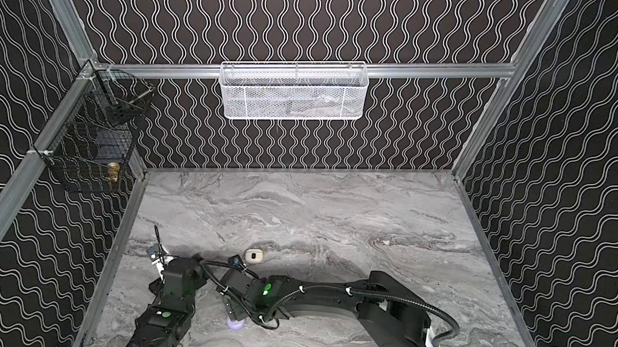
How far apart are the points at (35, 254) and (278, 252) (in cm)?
60.3
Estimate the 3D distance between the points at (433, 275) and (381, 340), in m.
0.554
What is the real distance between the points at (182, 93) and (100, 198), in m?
0.406
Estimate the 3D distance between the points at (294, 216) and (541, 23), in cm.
82.3
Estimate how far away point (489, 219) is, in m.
1.085
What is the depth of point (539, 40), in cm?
86.5
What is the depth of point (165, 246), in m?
1.031
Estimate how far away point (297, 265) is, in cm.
99.4
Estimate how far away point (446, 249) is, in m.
1.027
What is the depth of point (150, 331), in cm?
58.7
